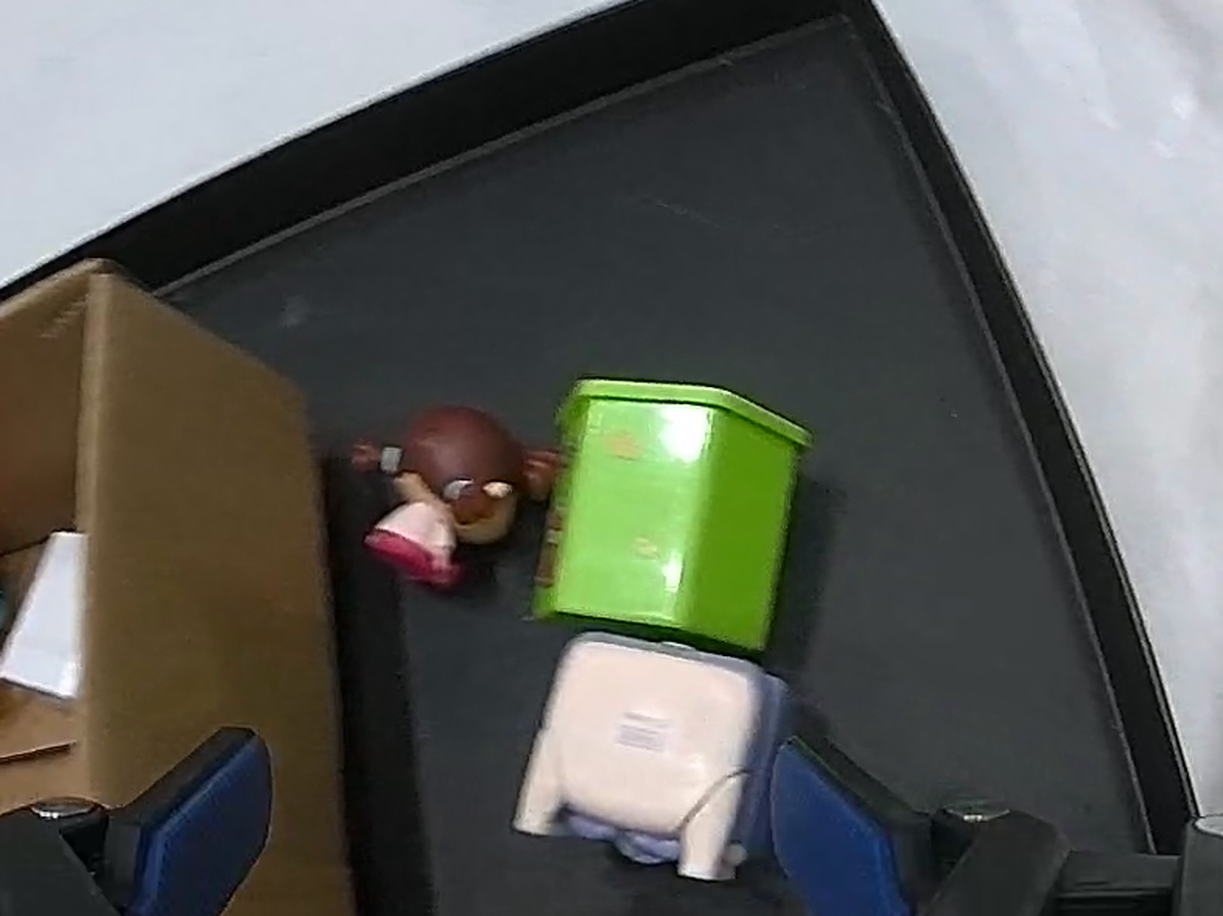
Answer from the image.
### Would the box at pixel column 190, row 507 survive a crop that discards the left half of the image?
no

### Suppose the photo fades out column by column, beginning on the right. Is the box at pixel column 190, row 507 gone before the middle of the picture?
no

